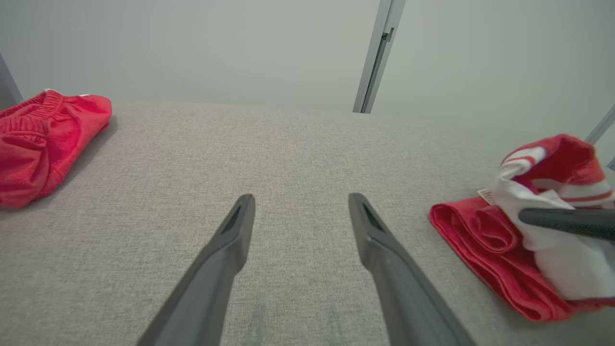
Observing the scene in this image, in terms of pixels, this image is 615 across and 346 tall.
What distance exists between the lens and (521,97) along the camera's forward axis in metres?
0.808

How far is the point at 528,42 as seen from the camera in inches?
27.44

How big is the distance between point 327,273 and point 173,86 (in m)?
0.686

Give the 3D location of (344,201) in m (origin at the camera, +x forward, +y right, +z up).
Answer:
(0.233, 0.037, -0.034)

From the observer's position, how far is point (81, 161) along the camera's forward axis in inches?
9.41

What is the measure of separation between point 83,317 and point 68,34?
2.418 feet

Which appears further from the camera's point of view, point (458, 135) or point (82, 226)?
point (458, 135)

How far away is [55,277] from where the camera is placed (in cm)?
14.8

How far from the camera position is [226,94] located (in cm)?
69.2

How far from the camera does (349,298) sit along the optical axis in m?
0.163

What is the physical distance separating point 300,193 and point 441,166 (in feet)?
0.649

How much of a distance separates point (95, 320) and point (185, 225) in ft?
0.253

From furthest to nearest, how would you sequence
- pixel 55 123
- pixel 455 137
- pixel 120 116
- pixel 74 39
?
pixel 74 39 > pixel 455 137 > pixel 120 116 > pixel 55 123

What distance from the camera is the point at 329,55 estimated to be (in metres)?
0.661

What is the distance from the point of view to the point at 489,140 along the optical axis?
1.370 feet

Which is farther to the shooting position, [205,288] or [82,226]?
[82,226]

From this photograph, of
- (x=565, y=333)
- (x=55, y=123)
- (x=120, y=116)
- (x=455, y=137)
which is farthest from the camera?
(x=455, y=137)

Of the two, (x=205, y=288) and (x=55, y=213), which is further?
(x=55, y=213)

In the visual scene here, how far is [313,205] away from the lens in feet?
0.733

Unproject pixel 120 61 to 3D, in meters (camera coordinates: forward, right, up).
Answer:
(0.603, -0.481, 0.270)

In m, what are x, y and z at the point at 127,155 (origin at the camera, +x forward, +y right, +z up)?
(0.256, -0.194, 0.011)

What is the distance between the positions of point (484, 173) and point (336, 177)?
0.685 feet

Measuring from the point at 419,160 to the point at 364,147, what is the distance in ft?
0.235
